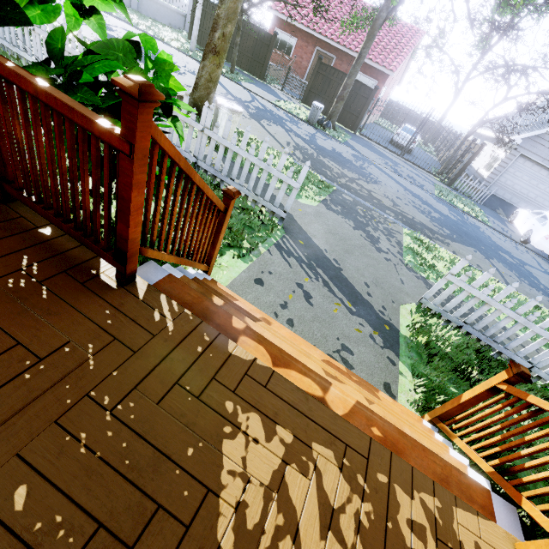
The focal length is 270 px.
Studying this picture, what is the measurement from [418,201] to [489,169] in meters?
11.0

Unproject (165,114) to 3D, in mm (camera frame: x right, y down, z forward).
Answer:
(-1131, -1654, 2838)

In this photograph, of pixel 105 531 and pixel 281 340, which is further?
pixel 281 340

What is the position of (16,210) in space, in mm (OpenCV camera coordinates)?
(-1782, -442, 1897)

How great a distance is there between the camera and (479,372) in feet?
12.5

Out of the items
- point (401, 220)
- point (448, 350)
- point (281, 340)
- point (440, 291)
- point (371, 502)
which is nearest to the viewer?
point (371, 502)

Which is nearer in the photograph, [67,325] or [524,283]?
[67,325]

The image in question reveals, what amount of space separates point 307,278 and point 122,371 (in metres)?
2.98

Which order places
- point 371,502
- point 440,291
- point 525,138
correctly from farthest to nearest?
1. point 525,138
2. point 440,291
3. point 371,502

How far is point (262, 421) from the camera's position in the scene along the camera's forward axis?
59.5 inches

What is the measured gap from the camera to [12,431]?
3.63ft

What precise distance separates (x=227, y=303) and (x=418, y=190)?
13.3 m

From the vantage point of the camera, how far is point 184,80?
10.9 metres

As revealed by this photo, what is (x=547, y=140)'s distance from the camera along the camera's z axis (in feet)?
50.5

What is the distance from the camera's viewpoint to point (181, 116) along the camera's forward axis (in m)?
4.85

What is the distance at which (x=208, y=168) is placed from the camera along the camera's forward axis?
5117mm

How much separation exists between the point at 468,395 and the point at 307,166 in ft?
11.9

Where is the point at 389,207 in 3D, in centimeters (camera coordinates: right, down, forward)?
(384, -224, 913)

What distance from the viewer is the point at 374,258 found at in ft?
18.3

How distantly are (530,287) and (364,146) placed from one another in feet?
35.3

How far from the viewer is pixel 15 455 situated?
106 centimetres

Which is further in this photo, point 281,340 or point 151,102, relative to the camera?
point 281,340

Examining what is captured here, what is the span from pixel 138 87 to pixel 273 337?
5.79 feet
